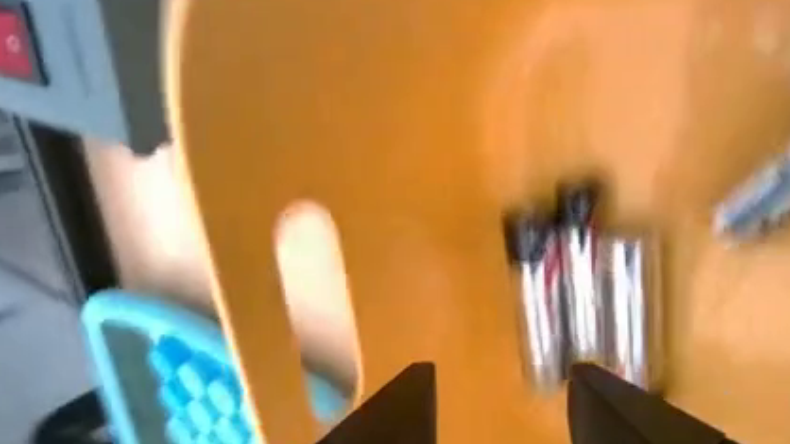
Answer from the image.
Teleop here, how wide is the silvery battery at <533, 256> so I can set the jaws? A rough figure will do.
Around 1 cm

